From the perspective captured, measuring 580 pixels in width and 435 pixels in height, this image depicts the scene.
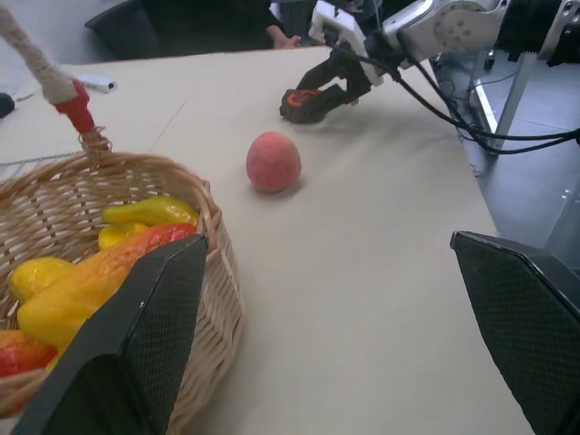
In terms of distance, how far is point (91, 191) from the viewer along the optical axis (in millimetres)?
291

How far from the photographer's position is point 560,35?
330 millimetres

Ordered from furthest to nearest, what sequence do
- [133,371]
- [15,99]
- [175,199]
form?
[15,99]
[175,199]
[133,371]

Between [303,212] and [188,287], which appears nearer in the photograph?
[188,287]

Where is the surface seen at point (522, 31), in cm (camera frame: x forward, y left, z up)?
(33.9, -22.4, 18.2)

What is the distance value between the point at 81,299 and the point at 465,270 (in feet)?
0.66

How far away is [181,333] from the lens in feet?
0.26

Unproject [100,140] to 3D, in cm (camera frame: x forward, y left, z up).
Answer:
(27.8, 14.8, 6.2)

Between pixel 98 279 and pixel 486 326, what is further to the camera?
pixel 98 279

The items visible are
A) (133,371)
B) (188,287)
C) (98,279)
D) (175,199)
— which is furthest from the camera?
(175,199)

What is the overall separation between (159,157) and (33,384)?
0.605 feet

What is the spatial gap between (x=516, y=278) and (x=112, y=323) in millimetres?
79

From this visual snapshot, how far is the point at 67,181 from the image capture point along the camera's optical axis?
10.95 inches

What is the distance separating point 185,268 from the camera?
0.275 feet

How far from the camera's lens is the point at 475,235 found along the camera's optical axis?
9.4cm

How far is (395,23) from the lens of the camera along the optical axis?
0.39 meters

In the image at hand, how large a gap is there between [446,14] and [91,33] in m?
0.85

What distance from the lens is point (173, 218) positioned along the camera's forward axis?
0.29m

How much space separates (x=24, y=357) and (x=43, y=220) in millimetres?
113

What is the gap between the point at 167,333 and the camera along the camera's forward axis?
71mm

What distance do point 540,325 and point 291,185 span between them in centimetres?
32.6

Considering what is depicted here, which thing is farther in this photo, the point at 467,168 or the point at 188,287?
the point at 467,168

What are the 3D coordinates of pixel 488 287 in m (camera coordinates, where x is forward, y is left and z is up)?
(0.084, -0.047, -0.016)
